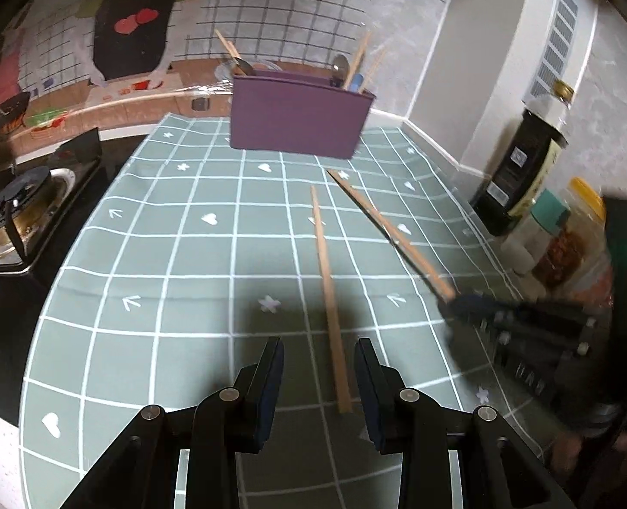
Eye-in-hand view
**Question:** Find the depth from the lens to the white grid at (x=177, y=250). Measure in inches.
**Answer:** 7.6 in

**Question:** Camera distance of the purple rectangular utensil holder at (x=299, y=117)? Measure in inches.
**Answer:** 12.4 in

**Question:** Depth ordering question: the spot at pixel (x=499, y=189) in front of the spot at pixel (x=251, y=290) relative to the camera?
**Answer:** No

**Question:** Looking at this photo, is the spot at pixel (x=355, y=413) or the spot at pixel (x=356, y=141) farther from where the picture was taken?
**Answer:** The spot at pixel (x=356, y=141)

